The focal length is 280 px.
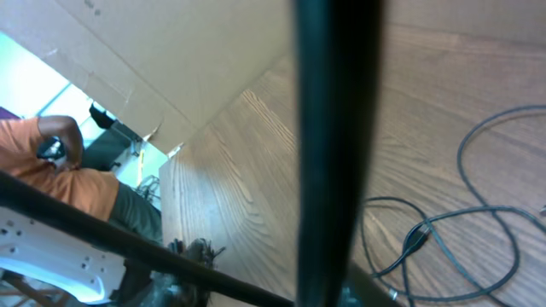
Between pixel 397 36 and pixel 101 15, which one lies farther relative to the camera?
pixel 101 15

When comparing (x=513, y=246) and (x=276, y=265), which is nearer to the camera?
(x=513, y=246)

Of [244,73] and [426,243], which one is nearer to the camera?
[426,243]

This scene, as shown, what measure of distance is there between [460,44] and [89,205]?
1.27m

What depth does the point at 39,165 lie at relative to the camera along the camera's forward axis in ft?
3.33

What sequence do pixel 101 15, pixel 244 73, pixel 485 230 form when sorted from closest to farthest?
pixel 485 230, pixel 101 15, pixel 244 73

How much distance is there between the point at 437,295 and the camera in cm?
32.0

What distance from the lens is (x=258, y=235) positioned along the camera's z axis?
0.53m

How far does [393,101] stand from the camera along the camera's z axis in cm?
54.1

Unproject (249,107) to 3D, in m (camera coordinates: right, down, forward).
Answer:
(-0.066, -0.138, 0.870)

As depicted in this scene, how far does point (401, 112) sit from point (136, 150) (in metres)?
3.89

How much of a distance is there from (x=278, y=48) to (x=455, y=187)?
75.1 centimetres

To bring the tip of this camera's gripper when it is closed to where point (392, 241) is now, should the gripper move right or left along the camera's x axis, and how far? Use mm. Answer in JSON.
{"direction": "right", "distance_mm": 170}

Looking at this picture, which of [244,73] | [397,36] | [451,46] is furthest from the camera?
[244,73]

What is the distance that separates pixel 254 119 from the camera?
0.81m

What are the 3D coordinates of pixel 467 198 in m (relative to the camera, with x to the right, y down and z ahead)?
(0.261, 0.061, 0.363)

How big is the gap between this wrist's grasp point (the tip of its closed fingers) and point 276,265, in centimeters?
40.5

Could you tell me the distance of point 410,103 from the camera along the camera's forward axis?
514 mm

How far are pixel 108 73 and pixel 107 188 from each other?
0.53 meters

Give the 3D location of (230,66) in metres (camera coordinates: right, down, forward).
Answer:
(-0.134, -0.289, 0.929)

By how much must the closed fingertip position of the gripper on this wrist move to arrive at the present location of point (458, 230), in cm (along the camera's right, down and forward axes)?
(23.8, 6.5, 25.3)

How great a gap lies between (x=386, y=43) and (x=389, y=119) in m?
0.26

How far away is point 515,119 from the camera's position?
0.39 metres

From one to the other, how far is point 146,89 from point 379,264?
79.4 centimetres

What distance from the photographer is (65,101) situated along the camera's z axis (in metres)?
3.22

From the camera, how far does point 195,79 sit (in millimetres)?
901

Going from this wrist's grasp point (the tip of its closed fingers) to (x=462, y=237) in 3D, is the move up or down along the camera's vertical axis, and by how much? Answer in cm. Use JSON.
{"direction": "down", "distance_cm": 7.1}
